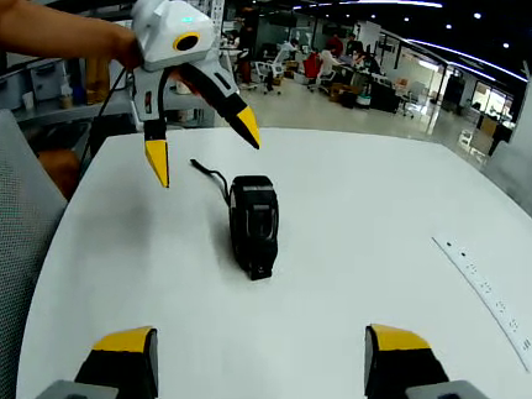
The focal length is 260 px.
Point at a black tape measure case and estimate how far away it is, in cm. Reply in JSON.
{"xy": [252, 194], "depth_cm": 26.4}
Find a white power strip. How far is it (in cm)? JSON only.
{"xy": [461, 256], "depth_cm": 34.2}
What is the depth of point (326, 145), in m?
0.62
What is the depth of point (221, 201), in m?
0.38
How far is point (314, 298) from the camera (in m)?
0.27
